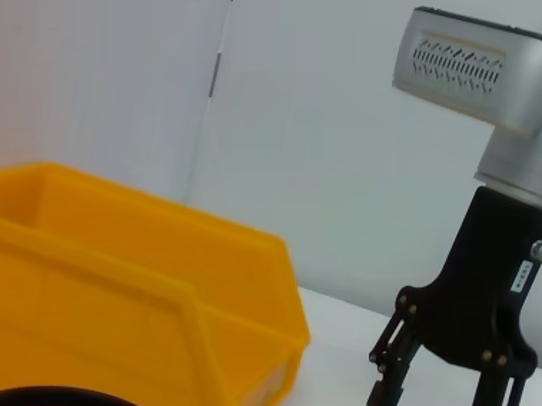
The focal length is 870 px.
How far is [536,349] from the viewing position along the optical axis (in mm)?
825

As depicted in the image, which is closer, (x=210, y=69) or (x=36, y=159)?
(x=36, y=159)

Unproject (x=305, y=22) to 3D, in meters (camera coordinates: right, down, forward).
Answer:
(0.032, -0.169, 0.822)

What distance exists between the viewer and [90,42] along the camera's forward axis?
2.067ft

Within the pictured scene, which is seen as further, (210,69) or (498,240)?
(210,69)

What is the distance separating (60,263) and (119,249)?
129 mm

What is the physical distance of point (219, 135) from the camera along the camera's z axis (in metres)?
0.86

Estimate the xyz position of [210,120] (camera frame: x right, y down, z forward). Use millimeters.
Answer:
(-59, -81, 860)

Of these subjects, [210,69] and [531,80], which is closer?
[531,80]

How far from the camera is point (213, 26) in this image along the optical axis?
2.677 feet

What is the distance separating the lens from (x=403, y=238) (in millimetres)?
837

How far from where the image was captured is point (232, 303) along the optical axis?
570 millimetres

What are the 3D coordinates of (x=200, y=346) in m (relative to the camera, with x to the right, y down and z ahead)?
(-0.036, 0.073, 0.443)

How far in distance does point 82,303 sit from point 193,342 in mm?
66

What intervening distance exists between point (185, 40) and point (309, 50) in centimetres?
12.4

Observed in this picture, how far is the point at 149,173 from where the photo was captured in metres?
0.79

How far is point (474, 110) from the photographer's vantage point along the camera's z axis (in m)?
0.45

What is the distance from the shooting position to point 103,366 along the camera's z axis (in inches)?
18.47

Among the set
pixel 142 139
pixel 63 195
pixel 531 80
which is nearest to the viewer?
pixel 531 80

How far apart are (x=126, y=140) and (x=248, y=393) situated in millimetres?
318

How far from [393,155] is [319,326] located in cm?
18.4

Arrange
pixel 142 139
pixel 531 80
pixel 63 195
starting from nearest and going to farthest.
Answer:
pixel 531 80 < pixel 63 195 < pixel 142 139

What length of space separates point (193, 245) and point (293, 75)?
0.31 metres
